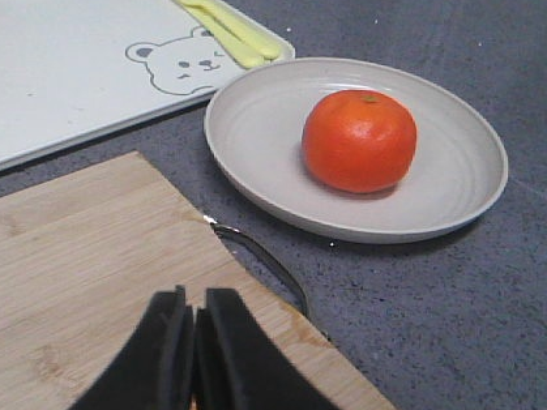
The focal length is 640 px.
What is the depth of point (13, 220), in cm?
36.7
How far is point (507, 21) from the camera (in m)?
0.646
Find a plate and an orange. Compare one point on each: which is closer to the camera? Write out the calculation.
Plate: pixel (255, 115), depth ≈ 47.9 cm
Orange: pixel (359, 133), depth ≈ 38.5 cm
Depths: 38.5 < 47.9
Closer: orange
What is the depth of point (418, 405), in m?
0.305
